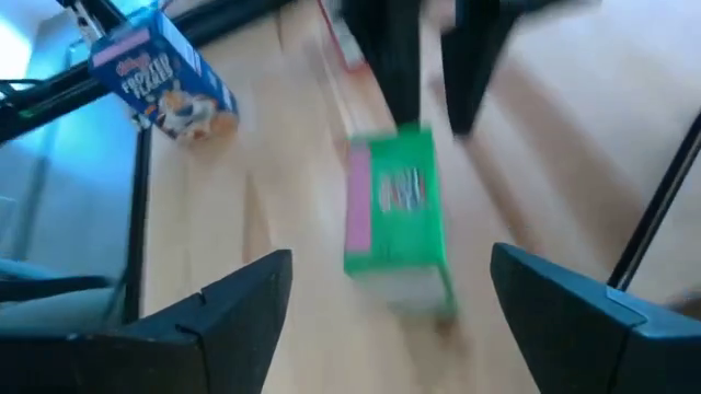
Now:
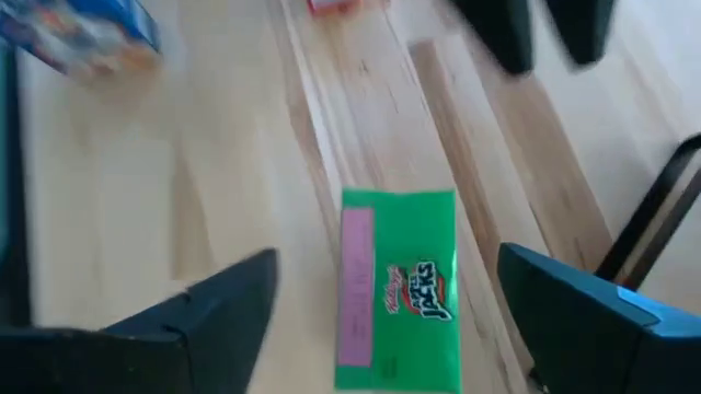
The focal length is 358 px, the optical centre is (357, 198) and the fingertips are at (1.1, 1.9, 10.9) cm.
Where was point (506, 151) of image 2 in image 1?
[525, 149]
